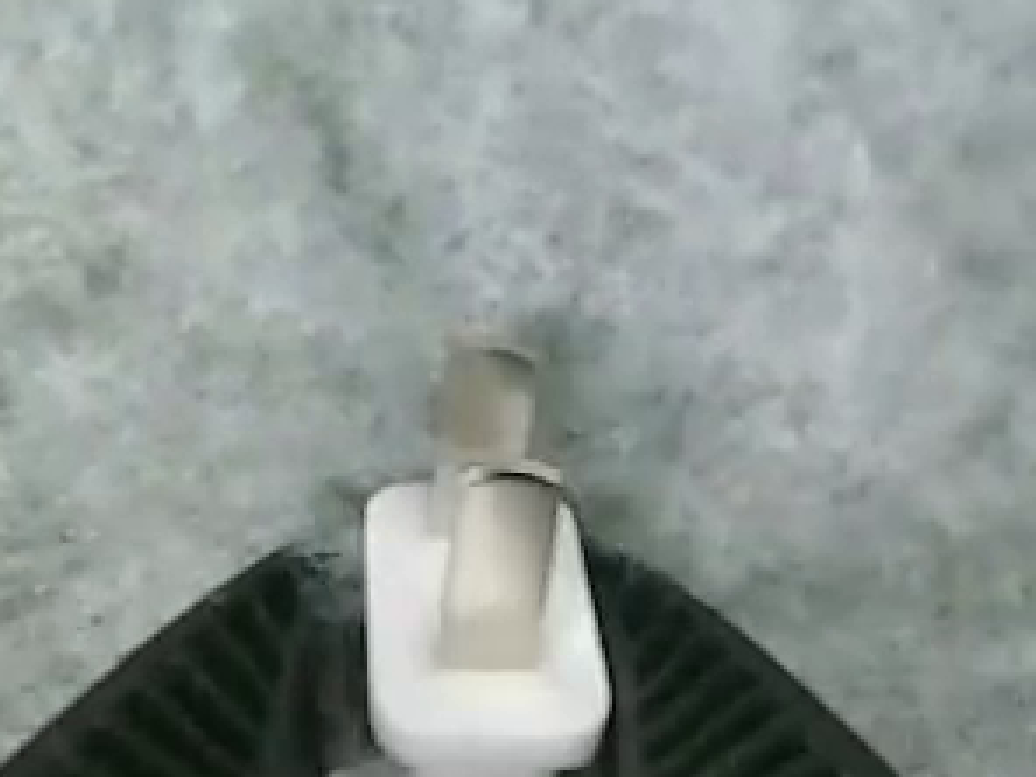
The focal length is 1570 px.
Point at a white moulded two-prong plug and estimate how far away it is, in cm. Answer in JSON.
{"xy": [488, 670], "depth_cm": 10.6}
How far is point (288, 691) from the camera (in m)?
0.104
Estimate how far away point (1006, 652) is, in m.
0.125
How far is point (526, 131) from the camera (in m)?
0.106
